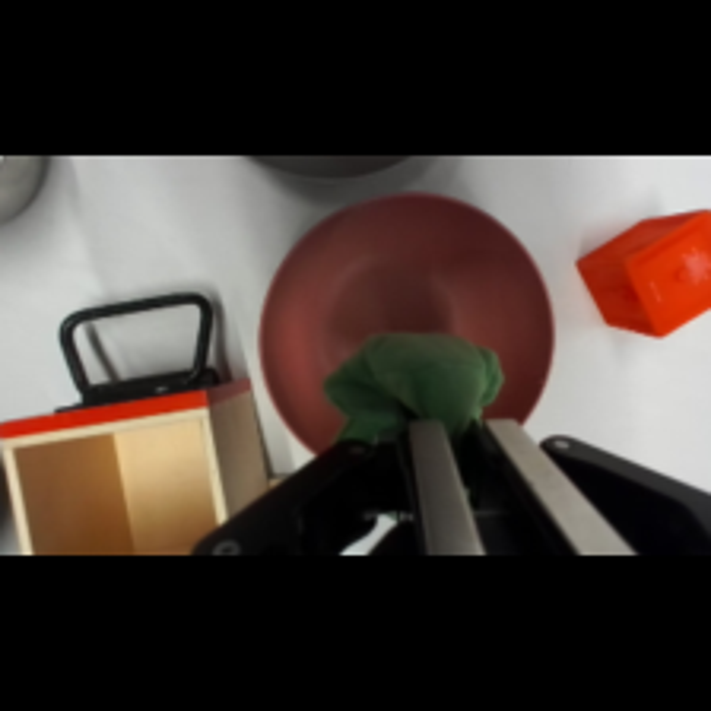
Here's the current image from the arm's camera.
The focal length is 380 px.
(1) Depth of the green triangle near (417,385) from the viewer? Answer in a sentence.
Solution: The depth of the green triangle near (417,385) is 130 millimeters.
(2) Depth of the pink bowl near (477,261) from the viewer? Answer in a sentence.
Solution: The depth of the pink bowl near (477,261) is 246 millimeters.
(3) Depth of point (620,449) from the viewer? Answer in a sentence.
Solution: The depth of point (620,449) is 312 millimeters.
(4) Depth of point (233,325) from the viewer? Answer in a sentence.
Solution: The depth of point (233,325) is 283 millimeters.
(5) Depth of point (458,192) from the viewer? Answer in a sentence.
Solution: The depth of point (458,192) is 266 millimeters.
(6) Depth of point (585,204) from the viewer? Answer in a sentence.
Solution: The depth of point (585,204) is 269 millimeters.
